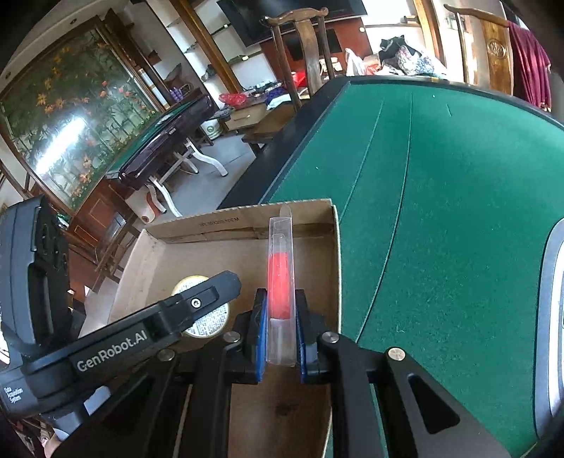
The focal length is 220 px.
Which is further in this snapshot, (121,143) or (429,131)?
(121,143)

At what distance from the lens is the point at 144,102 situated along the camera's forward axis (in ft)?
6.796

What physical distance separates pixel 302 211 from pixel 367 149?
0.445ft

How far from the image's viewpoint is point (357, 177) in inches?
7.96

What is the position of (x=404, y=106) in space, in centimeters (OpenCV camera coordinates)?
(19.1, -20.3, 24.7)

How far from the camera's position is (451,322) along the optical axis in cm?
10.1

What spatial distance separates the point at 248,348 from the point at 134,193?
7.847 ft

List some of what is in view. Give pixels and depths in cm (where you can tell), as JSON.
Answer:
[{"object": "table", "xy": [441, 197], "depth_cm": 15.1}, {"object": "clear plastic packet", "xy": [281, 282]}]

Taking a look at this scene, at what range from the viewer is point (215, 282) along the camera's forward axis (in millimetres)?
125

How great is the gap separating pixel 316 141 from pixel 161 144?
4.244 ft

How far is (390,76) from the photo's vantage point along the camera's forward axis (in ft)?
1.044

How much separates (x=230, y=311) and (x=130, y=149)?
6.072 feet

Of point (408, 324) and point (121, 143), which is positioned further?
point (121, 143)

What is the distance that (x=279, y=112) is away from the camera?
41.74 inches

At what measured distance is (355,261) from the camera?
156 mm

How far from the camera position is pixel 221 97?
2.079 meters

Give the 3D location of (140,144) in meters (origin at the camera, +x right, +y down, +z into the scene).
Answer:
(-0.968, -0.654, 1.181)
